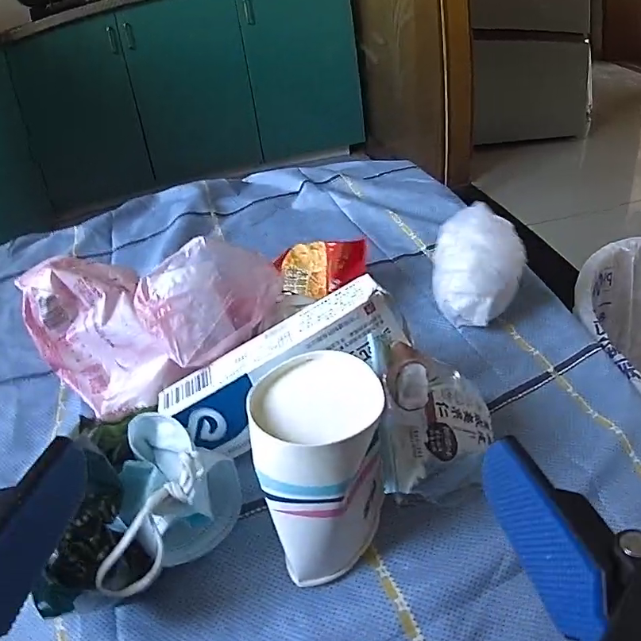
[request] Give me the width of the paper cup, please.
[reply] I'd put it at 1.9 inches.
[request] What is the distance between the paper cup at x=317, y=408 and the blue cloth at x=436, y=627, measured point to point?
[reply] About 4.5 inches.
